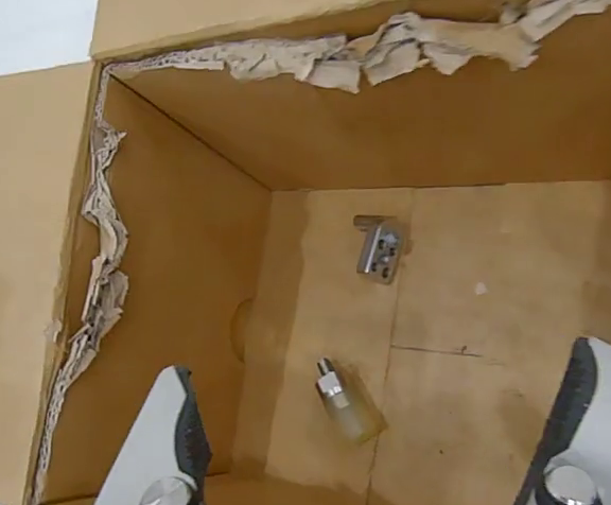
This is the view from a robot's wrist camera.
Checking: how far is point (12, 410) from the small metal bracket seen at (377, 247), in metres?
around 0.213 m
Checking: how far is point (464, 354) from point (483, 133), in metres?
around 0.128 m
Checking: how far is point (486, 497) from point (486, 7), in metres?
around 0.246 m
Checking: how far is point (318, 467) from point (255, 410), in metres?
around 0.064 m
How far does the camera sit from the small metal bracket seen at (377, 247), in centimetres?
around 32.4 cm
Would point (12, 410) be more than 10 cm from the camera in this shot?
yes
